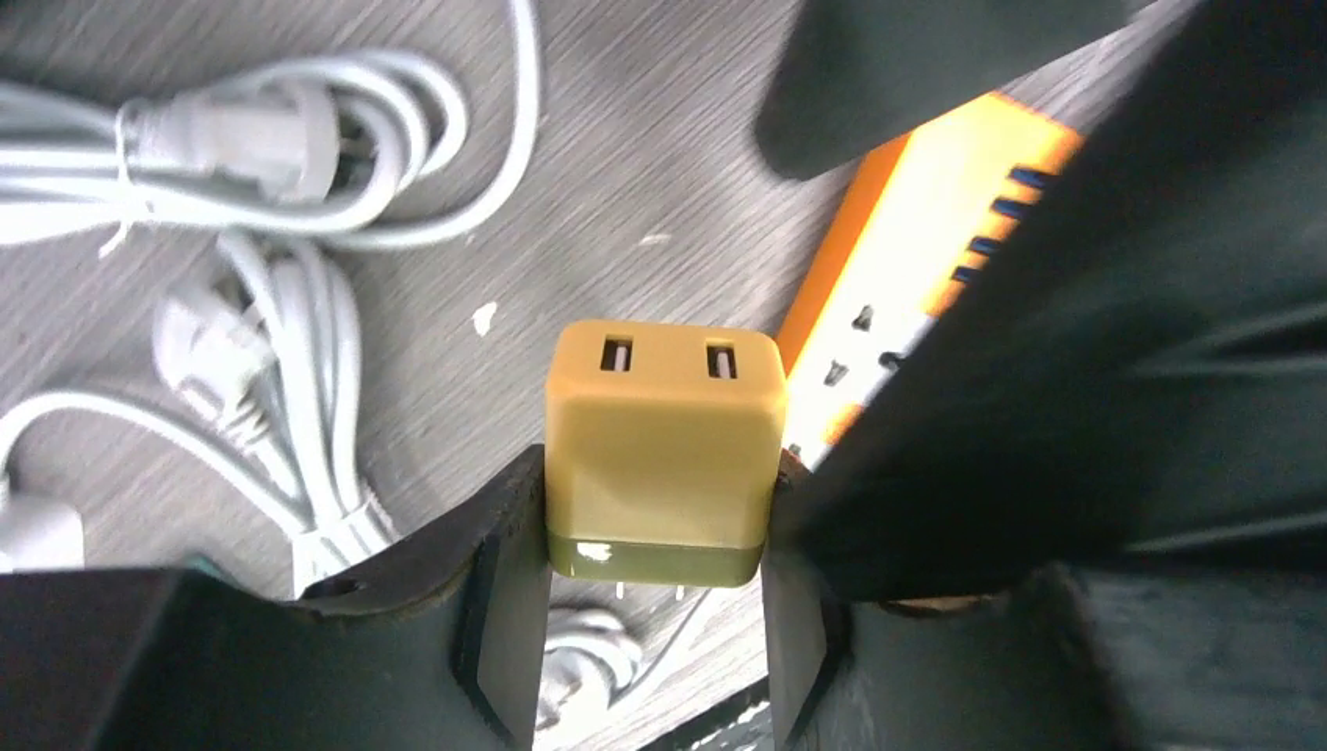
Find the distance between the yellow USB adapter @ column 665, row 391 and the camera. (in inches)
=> 4.2 inches
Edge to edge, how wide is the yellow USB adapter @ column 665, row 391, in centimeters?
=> 3.8 centimeters
